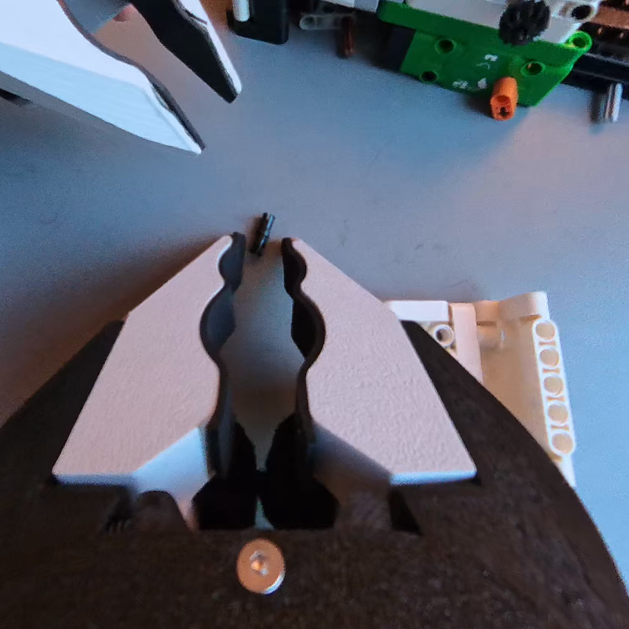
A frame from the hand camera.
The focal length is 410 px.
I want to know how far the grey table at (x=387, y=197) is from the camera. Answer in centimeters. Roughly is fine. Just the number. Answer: 16
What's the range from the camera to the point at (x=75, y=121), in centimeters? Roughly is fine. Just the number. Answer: 15
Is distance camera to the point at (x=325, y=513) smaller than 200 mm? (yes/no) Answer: Yes.
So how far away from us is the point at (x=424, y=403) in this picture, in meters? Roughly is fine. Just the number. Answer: 0.08
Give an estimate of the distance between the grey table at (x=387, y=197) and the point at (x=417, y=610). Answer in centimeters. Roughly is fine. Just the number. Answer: 14
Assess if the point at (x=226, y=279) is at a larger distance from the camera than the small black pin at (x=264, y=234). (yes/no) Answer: No.
